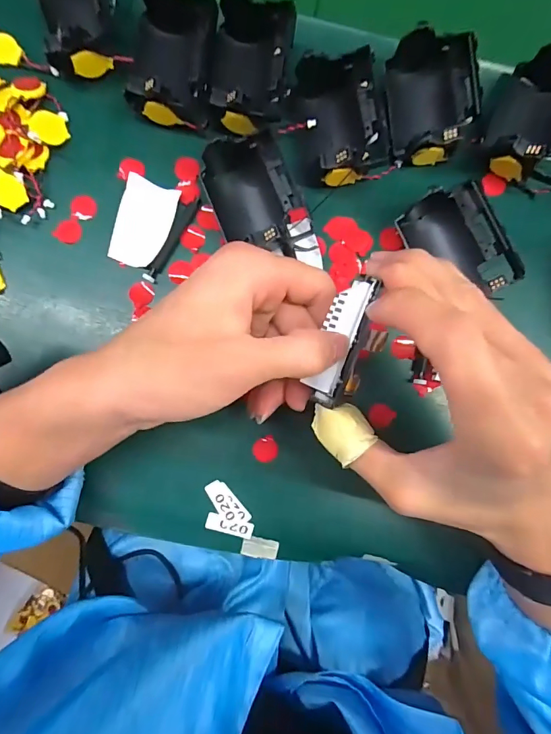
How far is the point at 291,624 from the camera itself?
385 millimetres

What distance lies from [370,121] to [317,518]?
0.254 m

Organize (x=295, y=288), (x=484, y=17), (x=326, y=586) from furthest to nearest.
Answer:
(x=484, y=17), (x=326, y=586), (x=295, y=288)

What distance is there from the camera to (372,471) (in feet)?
0.655

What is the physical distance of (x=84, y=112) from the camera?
27.5 centimetres

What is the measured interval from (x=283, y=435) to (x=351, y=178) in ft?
0.575

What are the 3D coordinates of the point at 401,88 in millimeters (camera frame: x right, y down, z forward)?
(84, -185, 276)

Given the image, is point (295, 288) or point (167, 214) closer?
point (295, 288)

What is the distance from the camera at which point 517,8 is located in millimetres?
609

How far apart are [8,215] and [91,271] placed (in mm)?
60

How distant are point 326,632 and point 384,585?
7.9 cm

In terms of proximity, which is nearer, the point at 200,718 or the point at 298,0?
the point at 200,718

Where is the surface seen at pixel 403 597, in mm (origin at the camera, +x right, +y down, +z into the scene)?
(134, 242, 437)

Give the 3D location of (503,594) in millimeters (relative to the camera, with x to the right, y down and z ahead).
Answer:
(136, 136, 248)

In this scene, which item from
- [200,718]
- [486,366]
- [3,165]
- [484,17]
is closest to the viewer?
[486,366]

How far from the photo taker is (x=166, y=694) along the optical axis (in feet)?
0.722

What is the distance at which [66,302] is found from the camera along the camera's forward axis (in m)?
0.272

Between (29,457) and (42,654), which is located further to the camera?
(42,654)

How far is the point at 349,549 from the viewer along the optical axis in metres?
0.276

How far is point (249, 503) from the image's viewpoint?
27.3cm

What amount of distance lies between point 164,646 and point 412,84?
38.3 cm

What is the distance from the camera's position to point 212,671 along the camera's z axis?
9.81 inches

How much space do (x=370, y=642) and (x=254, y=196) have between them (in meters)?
0.400
